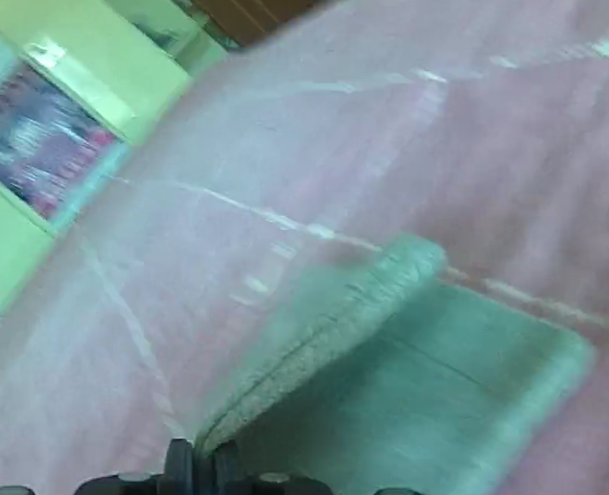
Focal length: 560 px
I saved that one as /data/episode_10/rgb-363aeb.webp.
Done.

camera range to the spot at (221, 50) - 93.6 in.
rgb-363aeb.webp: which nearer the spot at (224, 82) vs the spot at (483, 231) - The spot at (483, 231).
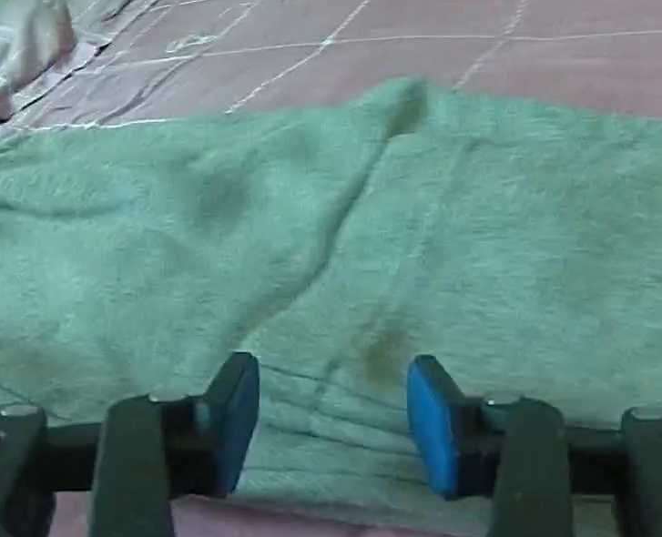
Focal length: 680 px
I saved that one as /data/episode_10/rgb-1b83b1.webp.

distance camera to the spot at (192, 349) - 8.6 in.
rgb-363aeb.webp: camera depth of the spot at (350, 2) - 24.5 in.
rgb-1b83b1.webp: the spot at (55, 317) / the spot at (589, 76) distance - 12.4 in.
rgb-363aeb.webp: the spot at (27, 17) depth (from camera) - 66.7 in.
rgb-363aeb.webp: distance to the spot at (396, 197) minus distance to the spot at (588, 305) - 4.7 in.
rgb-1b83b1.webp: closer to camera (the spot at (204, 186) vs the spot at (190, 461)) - The spot at (190, 461).
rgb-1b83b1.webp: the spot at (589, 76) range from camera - 14.5 in.
